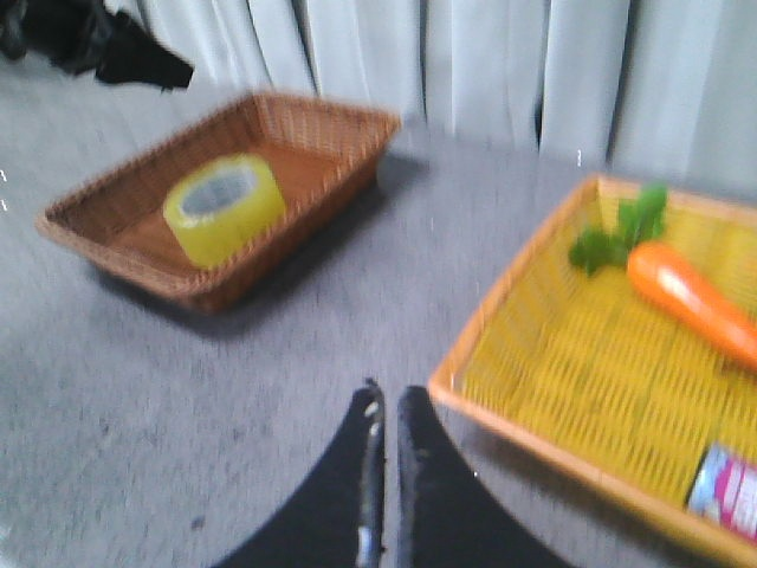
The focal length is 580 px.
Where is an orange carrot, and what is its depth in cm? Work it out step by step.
Position in the image: (660, 275)
Edge pixels: (685, 323), (711, 285)
Size in the image = sqrt((711 - 685)^2 + (323 - 285)^2) = 46 px
Actual size: about 3.4 cm
Distance = focal length * actual size / size in the image = 580 * 3.4 / 46 = 42.9 cm
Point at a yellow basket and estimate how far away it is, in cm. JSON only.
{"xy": [563, 363], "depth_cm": 44.0}
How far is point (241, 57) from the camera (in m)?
0.900
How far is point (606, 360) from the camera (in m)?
0.440
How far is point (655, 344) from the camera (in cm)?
44.7
